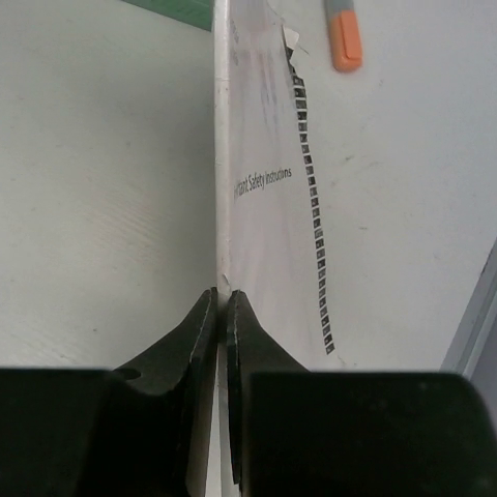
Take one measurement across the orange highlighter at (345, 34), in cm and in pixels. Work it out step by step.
Real size ≈ 2.3 cm
Edges: (329, 37), (358, 33)
Size in pixels = √((358 - 329)² + (37 - 33)²) = 29 px
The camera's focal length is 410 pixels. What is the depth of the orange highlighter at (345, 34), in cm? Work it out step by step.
Distance from the camera = focal length · real size / size in pixels = 410 · 2.3 / 29 = 32.5 cm
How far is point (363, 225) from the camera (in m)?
0.340
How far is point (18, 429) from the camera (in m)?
0.031
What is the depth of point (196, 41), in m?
0.313
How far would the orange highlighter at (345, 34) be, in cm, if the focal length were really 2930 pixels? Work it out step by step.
Distance from the camera = focal length · real size / size in pixels = 2930 · 2.3 / 29 = 232.4 cm
